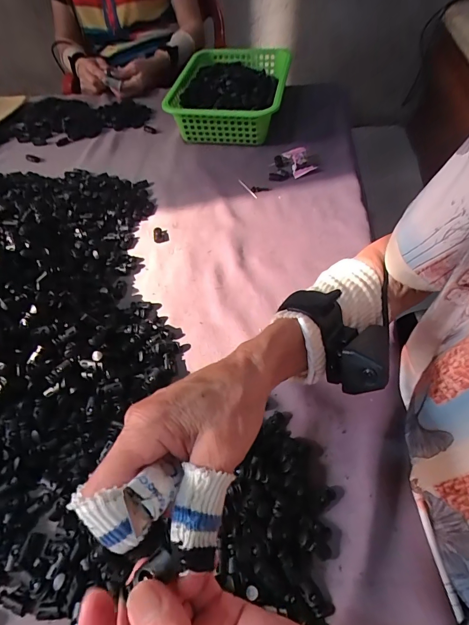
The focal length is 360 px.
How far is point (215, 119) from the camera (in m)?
0.717
